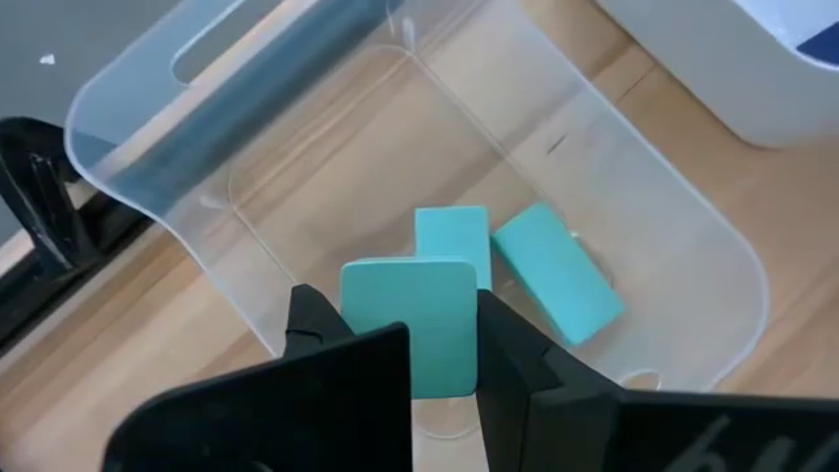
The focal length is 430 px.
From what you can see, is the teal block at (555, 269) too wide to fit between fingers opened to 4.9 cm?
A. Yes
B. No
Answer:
B
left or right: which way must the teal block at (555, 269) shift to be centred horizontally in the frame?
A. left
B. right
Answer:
A
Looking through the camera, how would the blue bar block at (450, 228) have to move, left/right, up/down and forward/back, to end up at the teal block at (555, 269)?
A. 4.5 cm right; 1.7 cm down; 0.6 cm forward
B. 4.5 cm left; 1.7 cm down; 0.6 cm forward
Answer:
A
